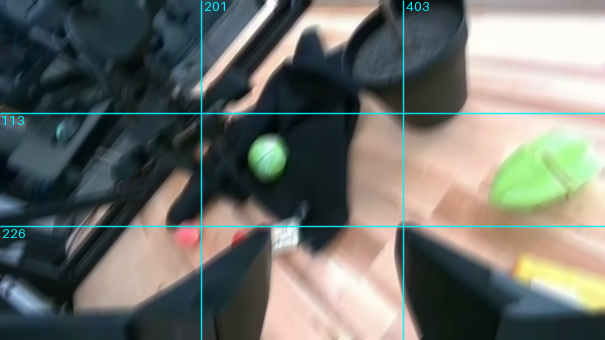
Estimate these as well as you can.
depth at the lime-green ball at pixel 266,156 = 44.6 cm
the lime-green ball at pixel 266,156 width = 5.3 cm
